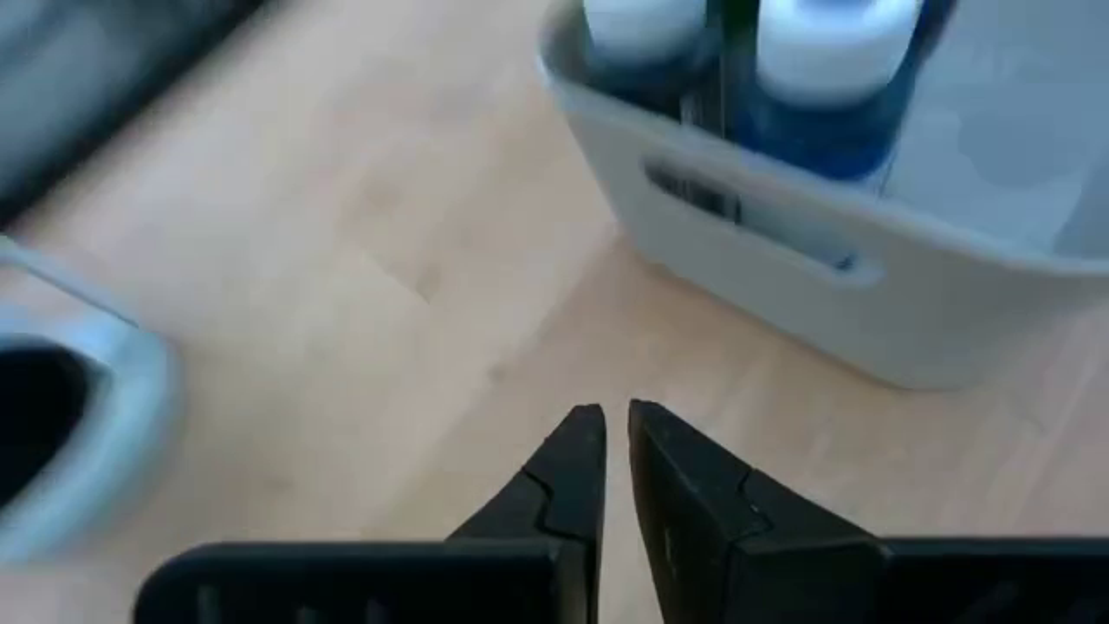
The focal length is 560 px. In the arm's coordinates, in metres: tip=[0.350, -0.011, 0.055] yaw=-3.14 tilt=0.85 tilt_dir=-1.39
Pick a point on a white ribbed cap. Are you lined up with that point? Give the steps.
White ribbed cap: at (642, 28)
Where the gripper would land, going straight down: (639, 487)
Error right in the picture: about 0.014 m
Error up in the picture: about 0.084 m
Picture right, in the arm's axes = (cos(yaw), sin(yaw)) = (cos(-3.14), sin(-3.14)) = (-1.000, -0.002)
Picture up, in the arm's axes = (-sin(yaw), cos(yaw)) = (0.002, -1.000)
Move = error right * picture right + error up * picture up = 0.014 * (-1.000, -0.002) + 0.084 * (0.002, -1.000) = (-0.014, -0.084) m
Goal = tip + move = (0.350, -0.011) + (-0.014, -0.084) = (0.336, -0.095) m
Distance to move = sqrt((-0.014)^2 + (-0.084)^2) = 0.085 m
Lined up (within 0.02 m)? 0.085 >= 0.02, so no
